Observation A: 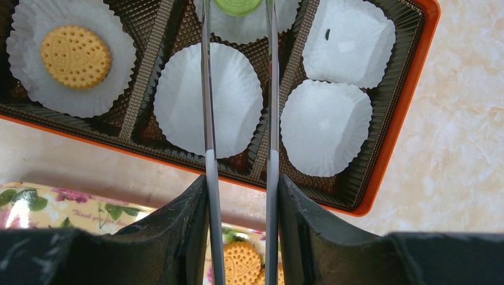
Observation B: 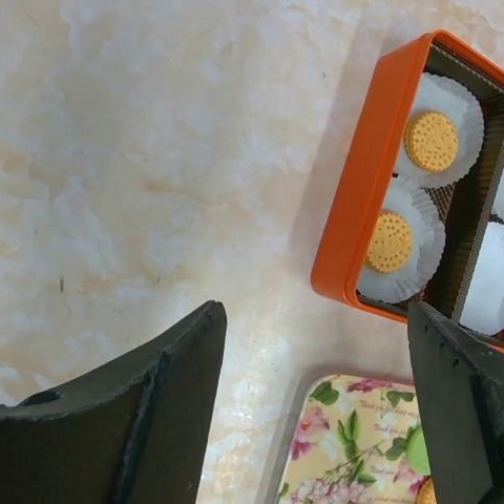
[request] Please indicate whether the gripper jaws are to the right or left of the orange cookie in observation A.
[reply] right
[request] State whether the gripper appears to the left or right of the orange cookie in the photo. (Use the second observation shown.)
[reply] left
